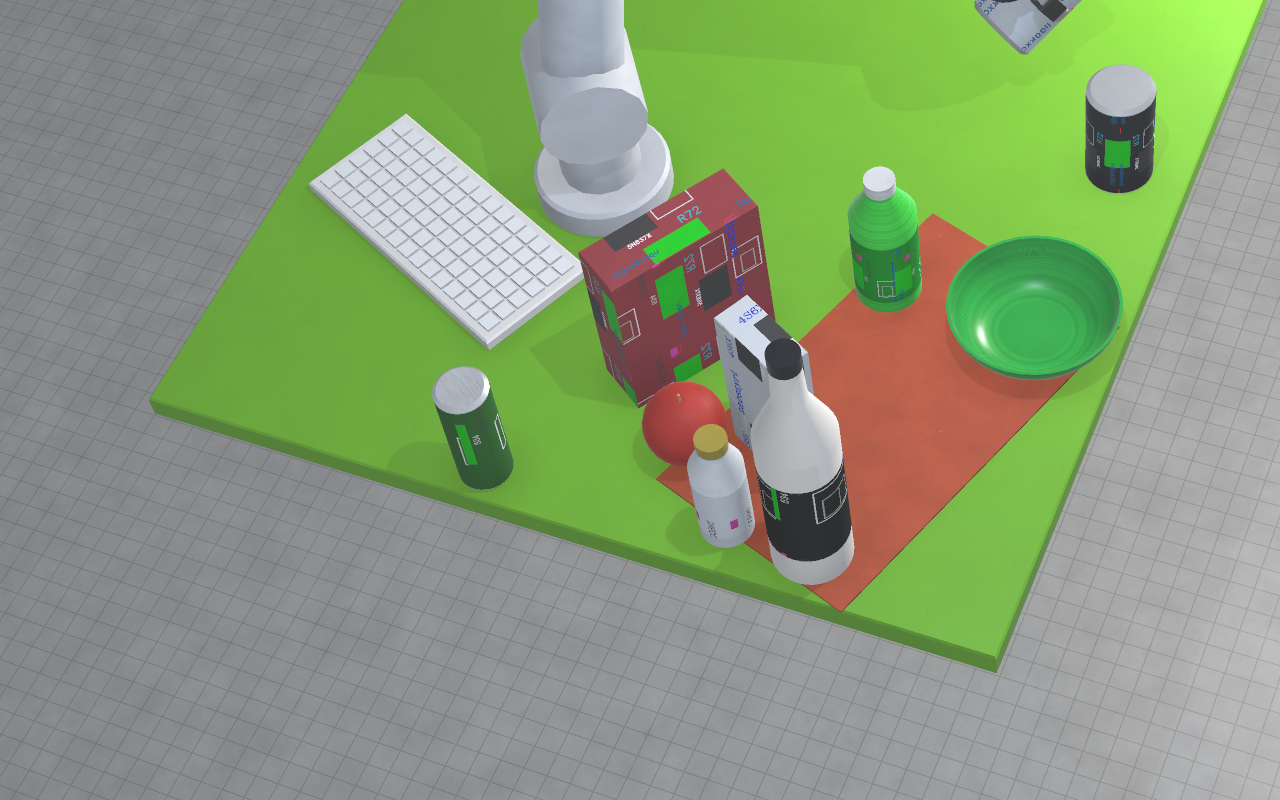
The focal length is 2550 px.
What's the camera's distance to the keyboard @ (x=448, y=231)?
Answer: Roughly 8.4 ft.
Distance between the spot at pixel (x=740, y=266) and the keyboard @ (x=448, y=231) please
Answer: Roughly 1.2 ft.
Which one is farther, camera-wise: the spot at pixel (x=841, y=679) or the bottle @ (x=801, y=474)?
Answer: The spot at pixel (x=841, y=679).
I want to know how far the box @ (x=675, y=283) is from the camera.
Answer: Roughly 7.7 ft.
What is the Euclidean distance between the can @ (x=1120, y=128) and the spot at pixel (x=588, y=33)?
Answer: Roughly 1.7 ft.
